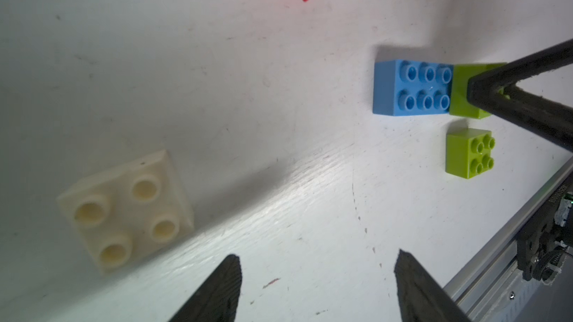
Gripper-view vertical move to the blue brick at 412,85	up
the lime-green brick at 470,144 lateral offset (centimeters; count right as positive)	+12
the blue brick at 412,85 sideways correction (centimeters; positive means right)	+6
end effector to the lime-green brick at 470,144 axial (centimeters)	10
